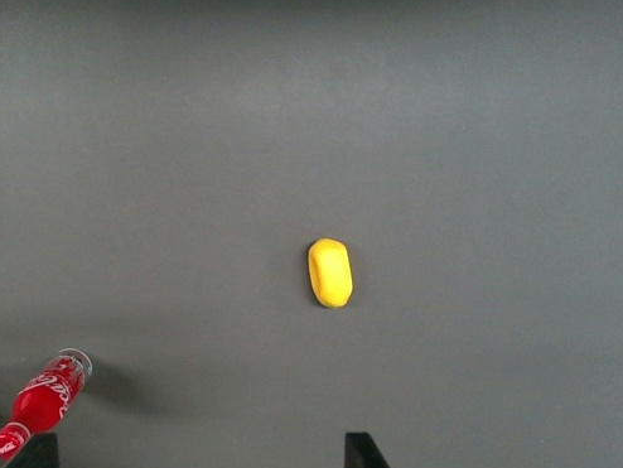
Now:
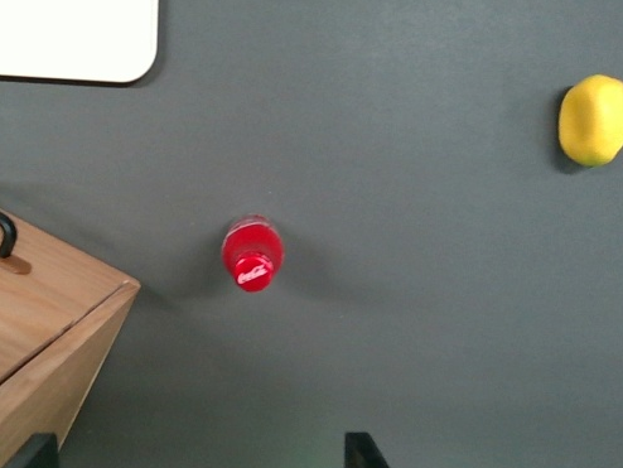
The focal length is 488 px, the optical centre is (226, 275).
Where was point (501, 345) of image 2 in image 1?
[290, 444]
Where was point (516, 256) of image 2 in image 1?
[293, 374]
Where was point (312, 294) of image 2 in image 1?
[127, 410]
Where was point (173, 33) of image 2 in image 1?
out of view
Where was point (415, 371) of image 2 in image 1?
[222, 467]
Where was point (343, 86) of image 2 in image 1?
[132, 248]
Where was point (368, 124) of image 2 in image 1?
[156, 277]
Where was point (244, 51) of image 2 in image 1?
[47, 224]
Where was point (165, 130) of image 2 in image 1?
out of view
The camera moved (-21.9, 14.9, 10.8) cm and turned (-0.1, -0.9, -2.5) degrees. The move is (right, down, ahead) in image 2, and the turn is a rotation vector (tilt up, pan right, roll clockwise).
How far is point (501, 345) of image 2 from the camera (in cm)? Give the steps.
Match in image 1: (290, 444)
Lens distortion: small
Corrected for the turn = (290, 444) rotated by (0.1, 0.9, 2.5) degrees = (290, 446)
Parallax in x = 290 − 501 = -211 px
Pixels from centre = 290 − 226 = 64 px
Depth = (focal length × move right − pixels from centre × move ahead) ÷ parallax = (488 × (-21.9) − 64 × 10.8) ÷ (-211) = (-10687.2 − 691.2) ÷ (-211) = -11378.4 ÷ (-211) = 53.9 cm
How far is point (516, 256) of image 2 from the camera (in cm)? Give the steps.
Match in image 1: (293, 374)
Lens distortion: small
Corrected for the turn = (293, 374) rotated by (0.1, 0.9, 2.5) degrees = (296, 376)
Parallax in x = 296 − 516 = -220 px
Pixels from centre = 296 − 226 = 70 px
Depth = (focal length × move right − pixels from centre × move ahead) ÷ parallax = (488 × (-21.9) − 70 × 10.8) ÷ (-220) = (-10687.2 − 756) ÷ (-220) = -11443.2 ÷ (-220) = 52.0 cm
